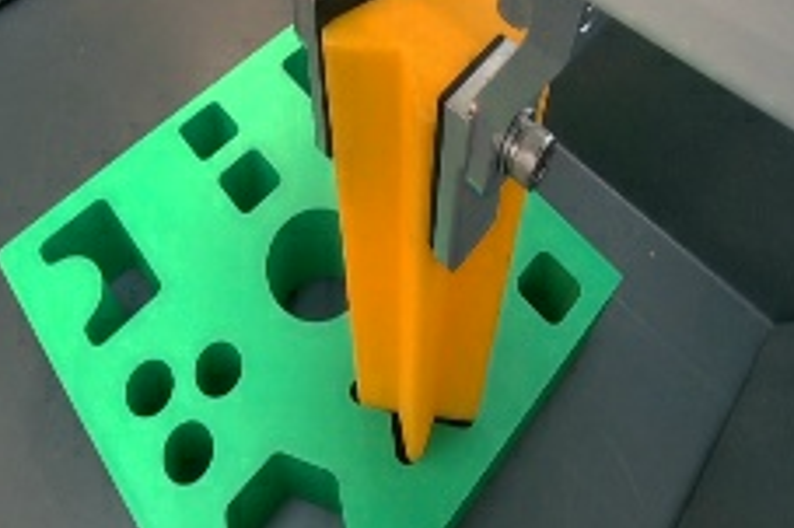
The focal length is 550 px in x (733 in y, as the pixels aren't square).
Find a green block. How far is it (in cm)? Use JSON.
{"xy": [162, 295], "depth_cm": 27.6}
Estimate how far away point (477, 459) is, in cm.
24.5
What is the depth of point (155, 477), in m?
0.238
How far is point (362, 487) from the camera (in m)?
0.238
